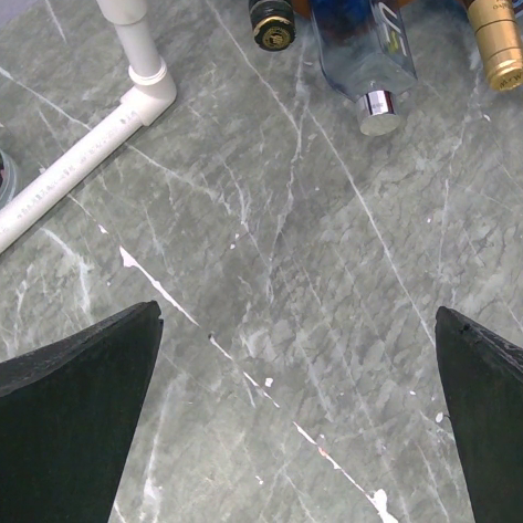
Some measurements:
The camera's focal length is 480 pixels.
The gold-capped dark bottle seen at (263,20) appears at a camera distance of 12.1 inches.
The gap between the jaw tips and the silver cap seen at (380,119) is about 10.8 inches.
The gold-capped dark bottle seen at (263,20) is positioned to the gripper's left.
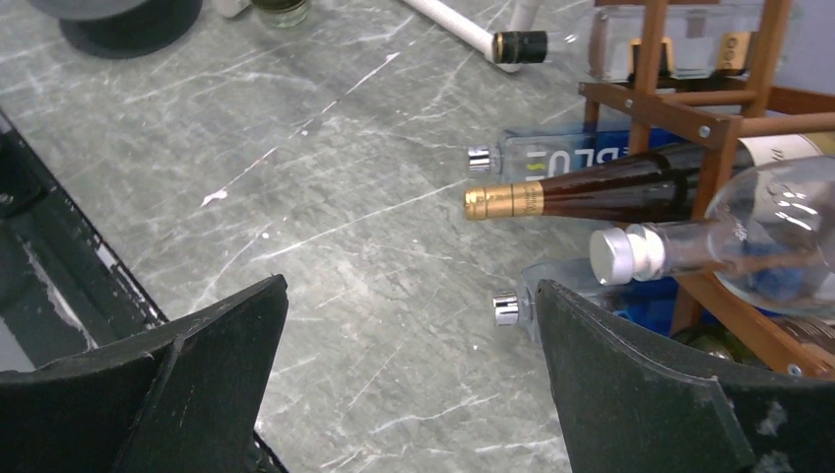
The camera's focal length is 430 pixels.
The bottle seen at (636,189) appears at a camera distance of 13.4 inches.
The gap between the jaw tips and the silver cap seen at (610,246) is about 5.6 inches.
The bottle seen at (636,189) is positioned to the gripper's right.
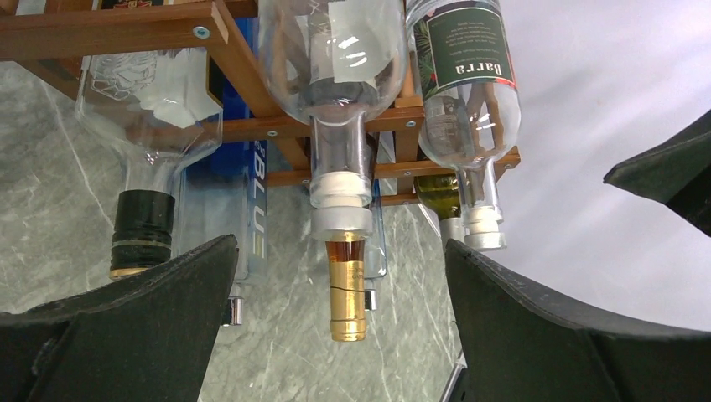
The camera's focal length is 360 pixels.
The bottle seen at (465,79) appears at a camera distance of 11.4 inches.
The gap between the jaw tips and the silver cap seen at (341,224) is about 1.3 inches.
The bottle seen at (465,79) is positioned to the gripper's right.
